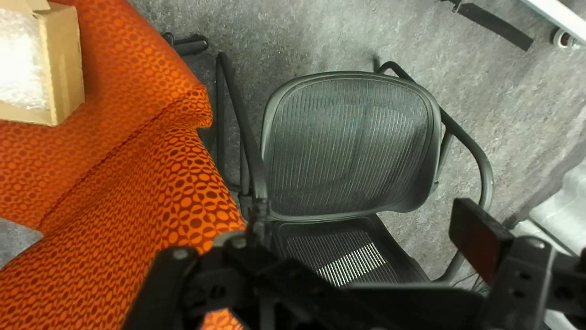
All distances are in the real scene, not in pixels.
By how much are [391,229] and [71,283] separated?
1531 millimetres

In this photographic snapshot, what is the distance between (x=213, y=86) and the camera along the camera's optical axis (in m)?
1.125

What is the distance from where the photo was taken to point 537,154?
1.656 meters

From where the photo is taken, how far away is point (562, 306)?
114 millimetres

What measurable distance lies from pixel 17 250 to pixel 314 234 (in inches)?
44.57

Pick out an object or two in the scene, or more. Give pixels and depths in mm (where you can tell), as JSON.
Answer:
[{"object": "box", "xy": [68, 68], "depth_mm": 514}, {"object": "orange backrest", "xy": [151, 192]}]

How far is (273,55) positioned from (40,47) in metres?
0.743

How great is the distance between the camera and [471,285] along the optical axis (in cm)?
229.7

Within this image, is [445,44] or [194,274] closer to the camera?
[194,274]

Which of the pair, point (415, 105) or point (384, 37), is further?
point (384, 37)

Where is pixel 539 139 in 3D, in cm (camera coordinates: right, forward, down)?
(116.5, 159.6, -12.6)

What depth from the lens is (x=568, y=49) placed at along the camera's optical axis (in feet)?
4.446

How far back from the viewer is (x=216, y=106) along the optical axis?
1.116 meters

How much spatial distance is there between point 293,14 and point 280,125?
0.496m

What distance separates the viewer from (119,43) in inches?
22.07

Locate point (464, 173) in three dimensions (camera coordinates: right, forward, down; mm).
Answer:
(827, 1635, 40)

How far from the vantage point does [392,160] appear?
913 mm
